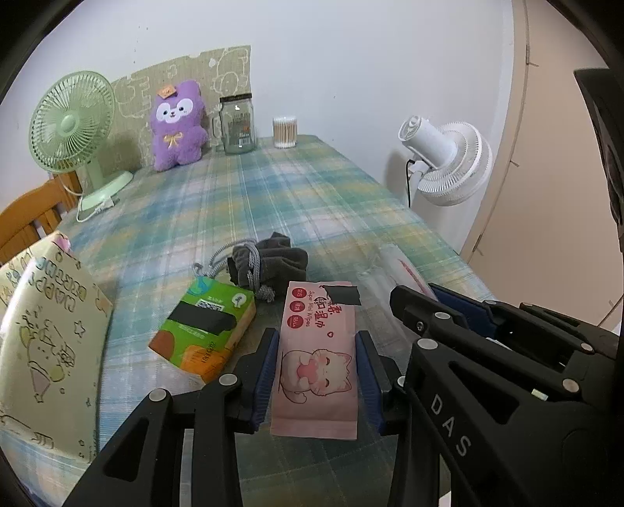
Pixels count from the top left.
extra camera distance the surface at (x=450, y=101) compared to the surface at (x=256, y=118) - 0.082m
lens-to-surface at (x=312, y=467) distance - 0.103m
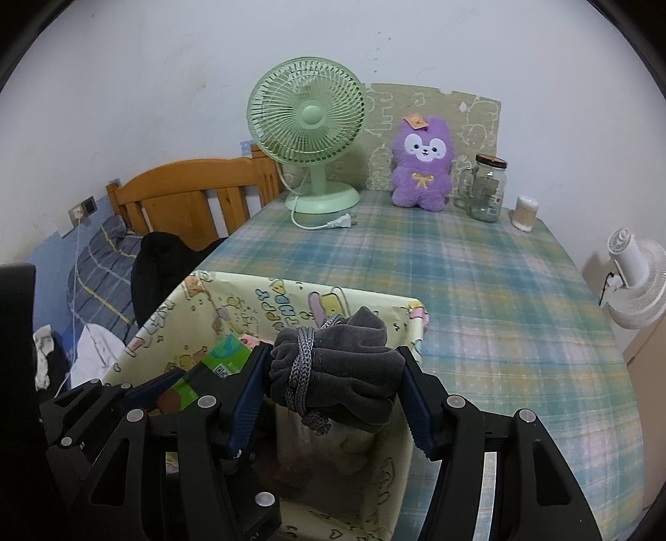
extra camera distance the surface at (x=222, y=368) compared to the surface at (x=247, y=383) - 0.049m
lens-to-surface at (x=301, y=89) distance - 0.338m
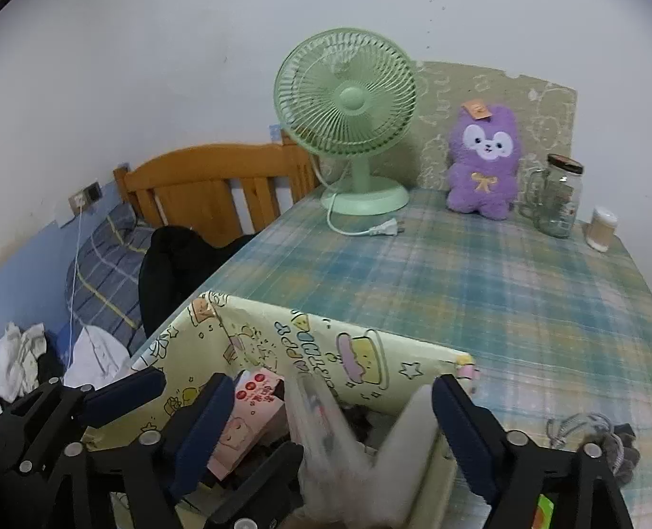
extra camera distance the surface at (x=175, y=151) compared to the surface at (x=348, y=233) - 0.354m
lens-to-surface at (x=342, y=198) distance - 0.540m
